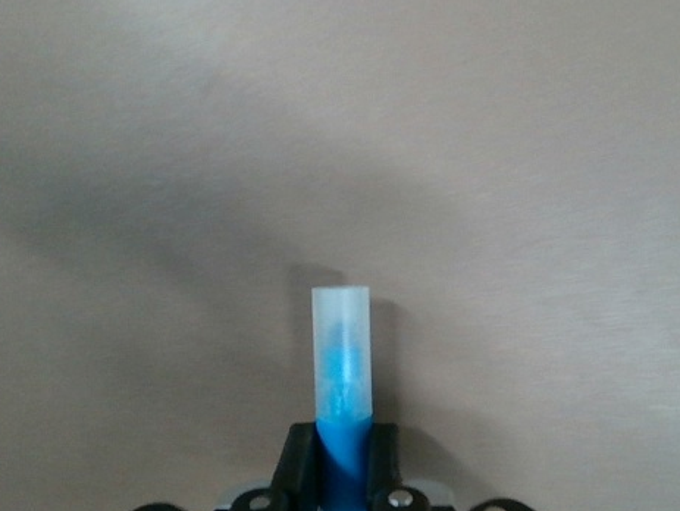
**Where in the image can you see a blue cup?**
This photo doesn't show any blue cup.

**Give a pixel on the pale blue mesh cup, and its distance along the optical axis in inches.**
I'd need a view that shows the pale blue mesh cup, and this one doesn't.

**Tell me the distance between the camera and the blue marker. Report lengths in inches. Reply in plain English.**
Approximately 5.9 in.

